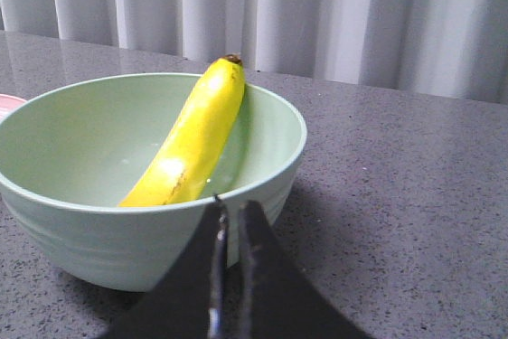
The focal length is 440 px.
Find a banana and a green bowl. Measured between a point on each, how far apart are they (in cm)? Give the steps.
Banana: at (185, 160), depth ≈ 31.2 cm
Green bowl: at (71, 151), depth ≈ 34.2 cm
Offset across the image ≈ 9.1 cm
Depth offset = 34.2 − 31.2 = 3.0 cm
Total distance = √(offset across the image² + depth offset²) = √(9.1² + 3.0²) = 9.6 cm
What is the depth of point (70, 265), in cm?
23.5
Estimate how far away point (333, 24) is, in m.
0.659
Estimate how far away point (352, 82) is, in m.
0.665
